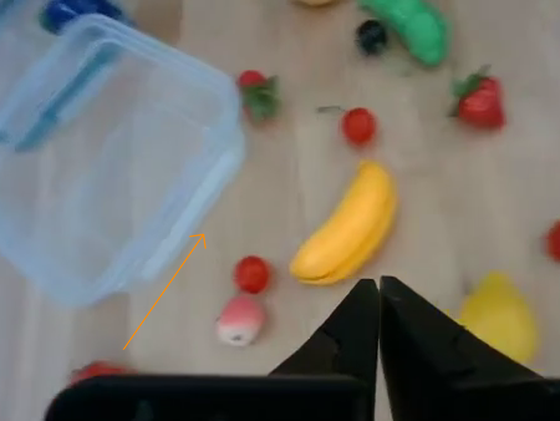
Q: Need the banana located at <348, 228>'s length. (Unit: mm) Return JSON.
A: {"value_mm": 87}
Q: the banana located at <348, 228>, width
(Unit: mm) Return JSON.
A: {"value_mm": 37}
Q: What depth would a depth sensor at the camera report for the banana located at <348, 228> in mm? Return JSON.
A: {"value_mm": 248}
